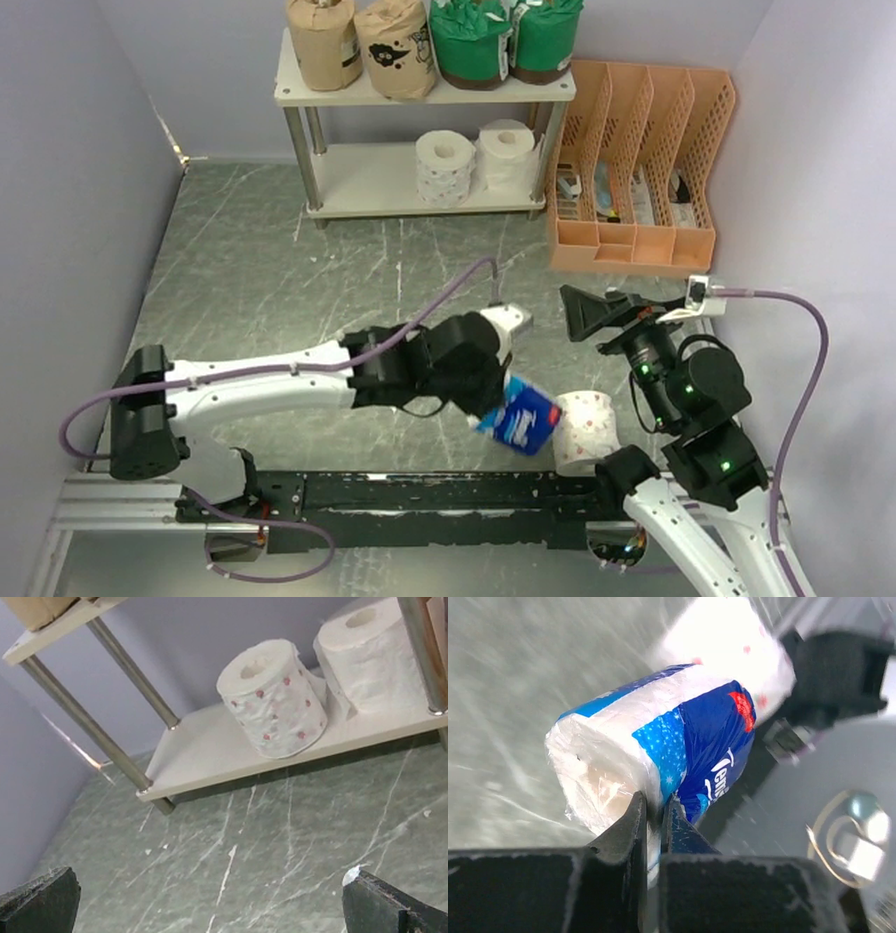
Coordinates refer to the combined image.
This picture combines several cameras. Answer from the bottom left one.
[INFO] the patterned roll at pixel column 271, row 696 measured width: 104 mm.
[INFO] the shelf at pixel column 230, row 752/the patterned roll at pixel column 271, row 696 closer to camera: The patterned roll.
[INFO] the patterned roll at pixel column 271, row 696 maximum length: 153 mm.
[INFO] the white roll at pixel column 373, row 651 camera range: 505 mm.
